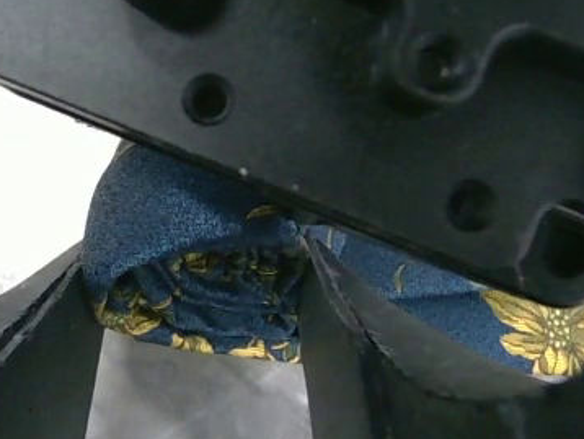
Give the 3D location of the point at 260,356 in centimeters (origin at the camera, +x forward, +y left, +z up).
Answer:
(15.5, 0.8, -3.2)

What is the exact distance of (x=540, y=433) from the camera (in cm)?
4.3

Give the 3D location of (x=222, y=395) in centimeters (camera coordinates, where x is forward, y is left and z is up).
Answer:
(16.4, 1.8, -4.4)

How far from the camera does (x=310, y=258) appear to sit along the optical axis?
130 millimetres

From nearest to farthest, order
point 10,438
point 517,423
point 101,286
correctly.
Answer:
point 517,423 < point 10,438 < point 101,286

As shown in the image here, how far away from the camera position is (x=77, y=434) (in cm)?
11.6

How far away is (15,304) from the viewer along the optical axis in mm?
97

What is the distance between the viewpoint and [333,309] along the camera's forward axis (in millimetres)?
100

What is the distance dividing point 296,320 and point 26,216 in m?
0.076

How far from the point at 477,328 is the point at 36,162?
124mm

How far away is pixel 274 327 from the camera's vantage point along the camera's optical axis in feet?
0.478

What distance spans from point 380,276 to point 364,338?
8.1 centimetres

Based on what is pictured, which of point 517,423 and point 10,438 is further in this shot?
point 10,438

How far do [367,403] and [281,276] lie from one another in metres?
0.064

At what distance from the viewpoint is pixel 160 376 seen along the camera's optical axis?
162 millimetres

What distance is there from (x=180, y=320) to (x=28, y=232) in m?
0.053

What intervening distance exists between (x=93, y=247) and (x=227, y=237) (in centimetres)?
2.8

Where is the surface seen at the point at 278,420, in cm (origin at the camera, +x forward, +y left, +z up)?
(16.6, 0.4, -5.0)

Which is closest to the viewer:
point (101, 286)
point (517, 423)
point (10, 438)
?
point (517, 423)

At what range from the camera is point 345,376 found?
9.0 cm

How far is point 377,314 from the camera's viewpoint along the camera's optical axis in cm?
9.9
